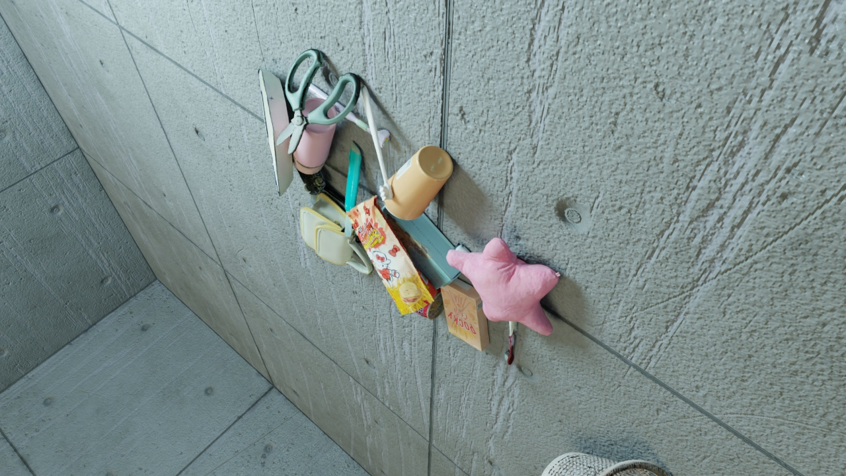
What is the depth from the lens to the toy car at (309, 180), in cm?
119.1
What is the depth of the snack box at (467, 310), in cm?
113.7
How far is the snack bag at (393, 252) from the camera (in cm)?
105.1
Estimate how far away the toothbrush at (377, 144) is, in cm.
92.6
